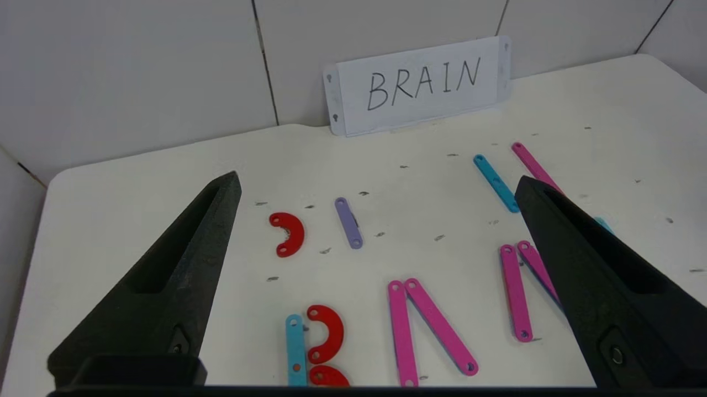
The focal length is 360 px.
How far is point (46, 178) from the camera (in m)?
0.585
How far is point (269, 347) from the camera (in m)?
0.425
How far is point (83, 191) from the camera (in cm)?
56.0
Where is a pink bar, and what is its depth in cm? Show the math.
Location: (509, 259)
Endpoints: (505, 244), (525, 342)
Apparent size = sqrt((525 - 505)**2 + (342 - 244)**2) = 100 px
Physical size ~ 12.7 cm
Distance from the camera = focal length * physical size / apparent size = 360 * 12.7 / 100 = 45.7 cm
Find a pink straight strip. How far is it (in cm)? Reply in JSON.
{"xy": [443, 330], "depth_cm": 42.6}
